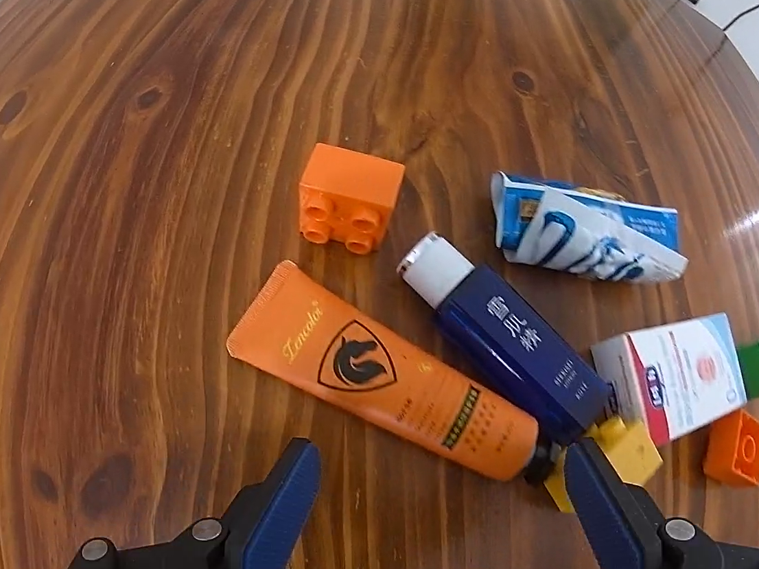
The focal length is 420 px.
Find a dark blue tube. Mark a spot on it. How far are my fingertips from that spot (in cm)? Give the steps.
Where the fingertips would meet: at (437, 444), depth: about 13.1 cm
Dark blue tube: at (508, 336), depth: about 12.5 cm
Forward = object depth - fingertip depth = 12.5 - 13.1 = -0.6 cm
Right of the fingertips: about 2.1 cm
Down from the fingertips: about -3.4 cm
Distance = sqrt(forward^2 + right^2 + down^2) = sqrt((-0.6)^2 + 2.1^2 + (-3.4)^2) = 4.0 cm
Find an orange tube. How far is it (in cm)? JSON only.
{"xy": [378, 370], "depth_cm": 11.5}
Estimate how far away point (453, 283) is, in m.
0.126
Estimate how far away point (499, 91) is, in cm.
17.6
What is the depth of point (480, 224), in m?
0.150
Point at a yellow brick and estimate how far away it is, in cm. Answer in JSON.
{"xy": [628, 453], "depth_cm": 12.1}
